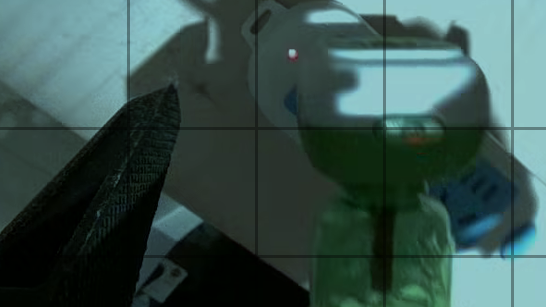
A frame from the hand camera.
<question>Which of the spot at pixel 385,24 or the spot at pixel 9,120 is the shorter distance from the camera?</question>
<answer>The spot at pixel 385,24.</answer>
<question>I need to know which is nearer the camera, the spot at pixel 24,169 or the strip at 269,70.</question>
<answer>The strip at 269,70.</answer>
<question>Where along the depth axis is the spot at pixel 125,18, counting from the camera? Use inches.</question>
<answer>9.7 inches.</answer>
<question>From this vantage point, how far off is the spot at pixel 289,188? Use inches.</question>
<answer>10.5 inches.</answer>
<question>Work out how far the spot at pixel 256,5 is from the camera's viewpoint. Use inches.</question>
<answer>9.6 inches.</answer>
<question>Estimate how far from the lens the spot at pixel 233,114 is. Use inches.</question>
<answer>10.2 inches.</answer>
